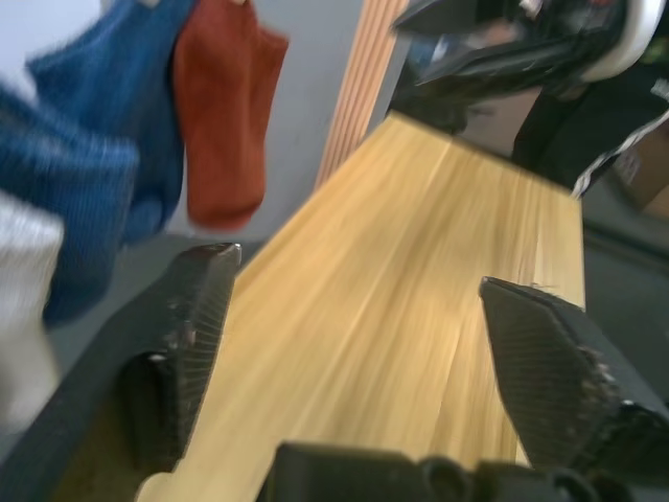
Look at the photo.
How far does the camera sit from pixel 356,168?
Roughly 0.446 m from the viewpoint.
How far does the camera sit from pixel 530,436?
Roughly 0.075 m from the viewpoint.
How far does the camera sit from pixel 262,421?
Roughly 0.257 m from the viewpoint.
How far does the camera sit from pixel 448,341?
Roughly 0.321 m from the viewpoint.
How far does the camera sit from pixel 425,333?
Roughly 0.322 m from the viewpoint.
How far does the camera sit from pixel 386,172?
Roughly 0.460 m from the viewpoint.
